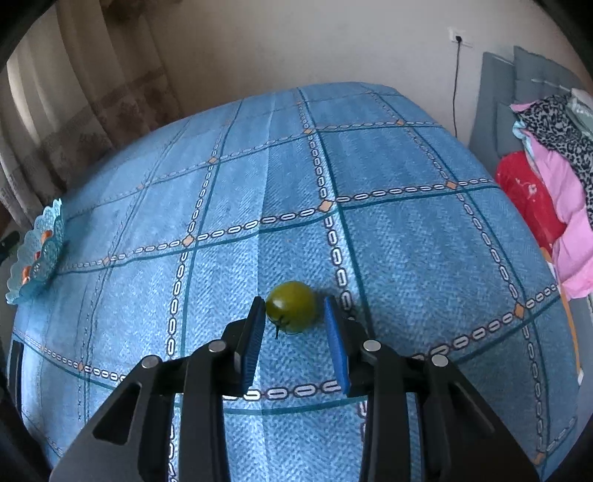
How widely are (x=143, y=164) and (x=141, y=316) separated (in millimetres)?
294

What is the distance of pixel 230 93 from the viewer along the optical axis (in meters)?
0.917

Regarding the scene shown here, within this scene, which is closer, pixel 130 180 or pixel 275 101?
pixel 130 180

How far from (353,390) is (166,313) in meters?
0.151

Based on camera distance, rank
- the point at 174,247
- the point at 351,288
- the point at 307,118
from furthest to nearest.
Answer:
the point at 307,118 > the point at 174,247 > the point at 351,288

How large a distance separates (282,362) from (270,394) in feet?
0.071

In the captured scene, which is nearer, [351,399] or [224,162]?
[351,399]

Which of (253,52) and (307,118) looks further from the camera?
(253,52)

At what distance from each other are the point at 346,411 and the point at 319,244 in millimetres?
113

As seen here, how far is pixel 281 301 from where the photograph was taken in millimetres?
117

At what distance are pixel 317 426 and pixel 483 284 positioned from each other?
138 millimetres

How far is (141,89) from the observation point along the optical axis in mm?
695

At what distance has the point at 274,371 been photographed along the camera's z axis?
0.119m

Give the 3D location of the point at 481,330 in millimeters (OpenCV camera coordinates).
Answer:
(115, 52, 98)

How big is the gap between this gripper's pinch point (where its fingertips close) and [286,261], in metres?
0.041

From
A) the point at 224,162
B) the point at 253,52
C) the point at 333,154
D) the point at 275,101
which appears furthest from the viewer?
the point at 253,52

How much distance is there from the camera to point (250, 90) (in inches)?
36.07

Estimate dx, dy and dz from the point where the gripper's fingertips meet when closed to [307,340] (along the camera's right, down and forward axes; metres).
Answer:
(0.007, 0.020, -0.002)

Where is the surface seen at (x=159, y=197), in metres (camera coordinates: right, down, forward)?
(-0.171, -0.061, 0.250)

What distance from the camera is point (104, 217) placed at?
10.04 inches

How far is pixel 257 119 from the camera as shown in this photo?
325 millimetres

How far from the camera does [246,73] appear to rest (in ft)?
2.769

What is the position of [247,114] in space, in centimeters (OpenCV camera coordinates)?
(-8.3, -23.1, 35.3)

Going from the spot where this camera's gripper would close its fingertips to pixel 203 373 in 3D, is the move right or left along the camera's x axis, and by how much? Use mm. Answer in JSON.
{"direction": "left", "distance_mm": 30}

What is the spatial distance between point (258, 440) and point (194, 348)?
0.246 feet

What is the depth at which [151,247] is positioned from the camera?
7.86 inches

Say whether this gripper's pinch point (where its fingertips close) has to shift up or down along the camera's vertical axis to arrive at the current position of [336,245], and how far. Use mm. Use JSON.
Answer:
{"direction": "up", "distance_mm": 36}
